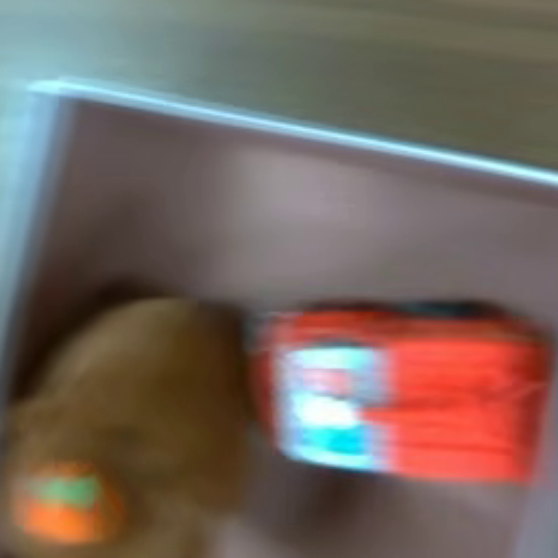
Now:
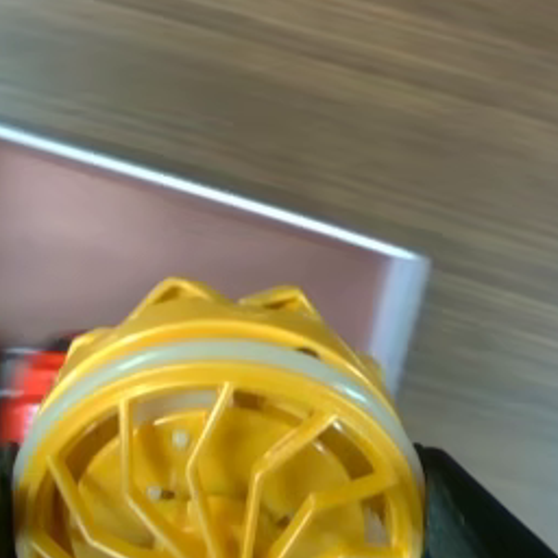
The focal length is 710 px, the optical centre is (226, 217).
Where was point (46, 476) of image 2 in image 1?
moved
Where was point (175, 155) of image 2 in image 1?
[390, 134]
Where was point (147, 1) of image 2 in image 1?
[352, 1]
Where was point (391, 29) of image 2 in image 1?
out of view
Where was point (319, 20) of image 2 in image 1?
out of view
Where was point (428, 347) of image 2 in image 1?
out of view
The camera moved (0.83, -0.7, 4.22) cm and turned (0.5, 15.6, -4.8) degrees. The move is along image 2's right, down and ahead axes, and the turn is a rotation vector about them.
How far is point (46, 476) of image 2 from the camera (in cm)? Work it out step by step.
Match in image 1: it moved, so can't triangulate
Depth ≈ 8.1 cm
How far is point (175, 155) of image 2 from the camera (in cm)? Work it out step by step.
Match in image 1: (390, 134)
Lens distortion: small
With the camera's turn undone = (390, 134) rotated by (-0.5, -15.6, 4.8) degrees = (200, 148)
Parallax in x = 200 - 175 = 25 px
Pixels from centre = 200 - 226 = -26 px
Depth = (focal length · move right - pixels from centre · move ahead) / parallax = (710 · 0.83 - (-26) · 4.22) / 25 = (589.3 - (-109.72)) / 25 = 699.02 / 25 = 28.0 cm
